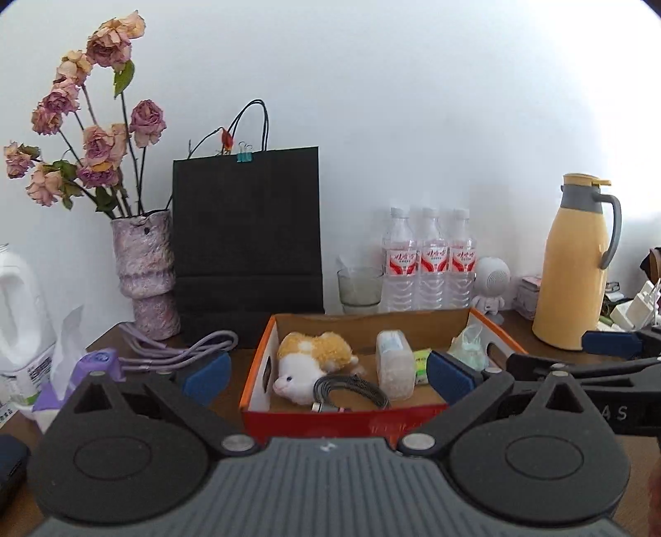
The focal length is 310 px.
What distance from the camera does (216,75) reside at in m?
0.492

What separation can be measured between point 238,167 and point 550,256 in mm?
565

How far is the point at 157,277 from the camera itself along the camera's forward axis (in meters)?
0.493

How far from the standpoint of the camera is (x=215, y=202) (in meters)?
0.465

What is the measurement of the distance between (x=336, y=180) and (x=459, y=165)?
0.826ft

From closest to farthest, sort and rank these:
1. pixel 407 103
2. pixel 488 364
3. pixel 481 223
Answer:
pixel 488 364
pixel 407 103
pixel 481 223

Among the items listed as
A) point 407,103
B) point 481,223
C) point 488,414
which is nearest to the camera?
point 488,414

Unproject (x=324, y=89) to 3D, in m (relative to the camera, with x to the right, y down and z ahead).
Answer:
(-0.009, -0.357, 0.511)

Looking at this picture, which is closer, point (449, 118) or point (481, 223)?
point (449, 118)

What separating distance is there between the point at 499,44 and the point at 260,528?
825 millimetres

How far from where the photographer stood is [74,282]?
587 millimetres

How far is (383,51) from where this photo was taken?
1.606ft

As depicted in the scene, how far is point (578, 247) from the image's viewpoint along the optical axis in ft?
1.307

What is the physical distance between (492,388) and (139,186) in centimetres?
54.0

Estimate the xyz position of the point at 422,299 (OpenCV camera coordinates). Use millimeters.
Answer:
(178, 43, 576)

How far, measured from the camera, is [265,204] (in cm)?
46.5

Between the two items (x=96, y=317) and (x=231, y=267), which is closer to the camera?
(x=231, y=267)

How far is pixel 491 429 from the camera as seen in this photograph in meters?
0.059

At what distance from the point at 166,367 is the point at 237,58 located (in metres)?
0.587

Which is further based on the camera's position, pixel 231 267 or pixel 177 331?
pixel 177 331

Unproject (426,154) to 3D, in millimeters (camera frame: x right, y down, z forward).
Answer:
(190, -239, 550)

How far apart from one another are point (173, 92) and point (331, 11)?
1.199 ft

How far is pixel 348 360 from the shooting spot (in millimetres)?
423
